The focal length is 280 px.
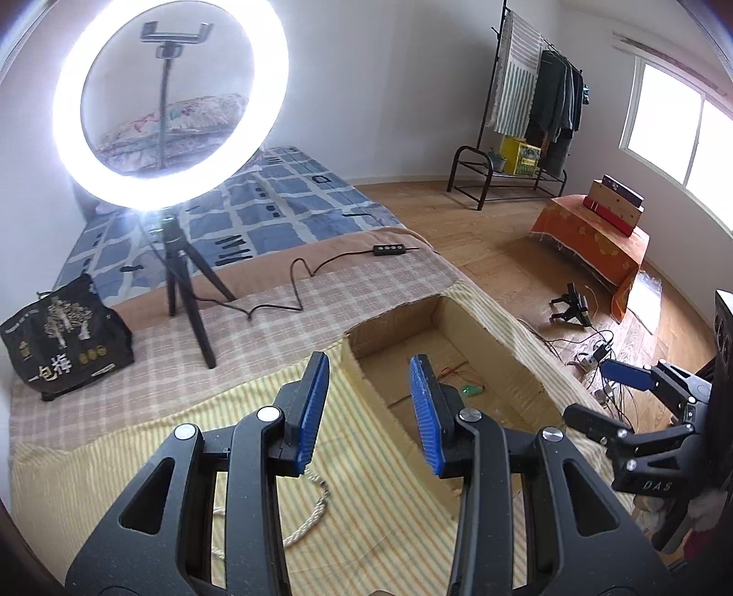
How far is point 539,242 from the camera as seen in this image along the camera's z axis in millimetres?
1491

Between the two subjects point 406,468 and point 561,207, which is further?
point 561,207

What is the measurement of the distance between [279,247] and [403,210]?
3.597 ft

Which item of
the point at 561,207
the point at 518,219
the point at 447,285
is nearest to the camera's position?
the point at 447,285

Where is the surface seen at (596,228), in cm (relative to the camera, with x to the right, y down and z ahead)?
(123.7, -33.2, 113.0)

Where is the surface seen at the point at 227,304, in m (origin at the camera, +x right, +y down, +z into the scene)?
(-0.225, 0.024, 0.415)

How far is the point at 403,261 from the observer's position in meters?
0.553

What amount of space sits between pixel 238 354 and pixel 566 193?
3.261m

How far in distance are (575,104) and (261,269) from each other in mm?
2468

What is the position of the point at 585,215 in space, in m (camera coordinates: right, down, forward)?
(1.254, -0.425, 1.229)

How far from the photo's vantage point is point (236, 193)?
0.798 meters

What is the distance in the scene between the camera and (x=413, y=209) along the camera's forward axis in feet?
5.178

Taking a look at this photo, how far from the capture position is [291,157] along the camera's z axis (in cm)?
116.4

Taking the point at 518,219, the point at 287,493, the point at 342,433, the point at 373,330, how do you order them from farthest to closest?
the point at 518,219
the point at 373,330
the point at 342,433
the point at 287,493

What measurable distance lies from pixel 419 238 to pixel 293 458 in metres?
0.635

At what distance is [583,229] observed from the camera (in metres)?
1.181

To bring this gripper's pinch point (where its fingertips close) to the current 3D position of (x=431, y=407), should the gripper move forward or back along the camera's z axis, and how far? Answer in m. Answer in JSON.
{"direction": "back", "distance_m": 0.047}

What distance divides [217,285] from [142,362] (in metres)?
0.170

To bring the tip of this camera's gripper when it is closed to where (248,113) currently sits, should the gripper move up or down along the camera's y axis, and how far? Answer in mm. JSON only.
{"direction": "up", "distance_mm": 207}

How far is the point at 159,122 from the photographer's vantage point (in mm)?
184

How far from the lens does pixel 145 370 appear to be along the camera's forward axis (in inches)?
11.65

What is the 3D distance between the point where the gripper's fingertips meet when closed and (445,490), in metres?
0.176

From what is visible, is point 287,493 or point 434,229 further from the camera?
point 434,229

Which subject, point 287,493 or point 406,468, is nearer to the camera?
point 287,493

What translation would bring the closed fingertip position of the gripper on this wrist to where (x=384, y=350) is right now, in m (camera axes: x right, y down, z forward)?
(0.023, 0.048, 0.244)

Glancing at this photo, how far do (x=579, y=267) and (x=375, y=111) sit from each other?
1.565m

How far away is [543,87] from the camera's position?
1.361m
